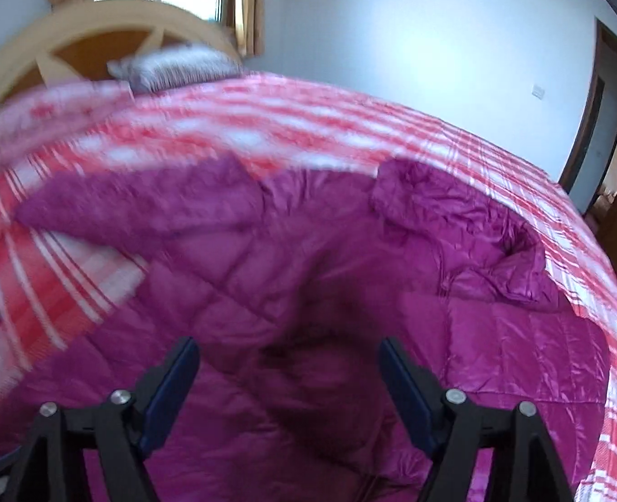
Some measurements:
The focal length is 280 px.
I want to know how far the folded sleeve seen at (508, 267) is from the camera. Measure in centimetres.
Somewhere near 24.4 cm.
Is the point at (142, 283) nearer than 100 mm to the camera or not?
no
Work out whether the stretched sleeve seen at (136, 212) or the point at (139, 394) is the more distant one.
I think the stretched sleeve seen at (136, 212).
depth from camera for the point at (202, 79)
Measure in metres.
0.985 m, roughly.
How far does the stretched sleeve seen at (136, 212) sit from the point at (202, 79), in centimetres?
Somewhere around 106.3 cm.
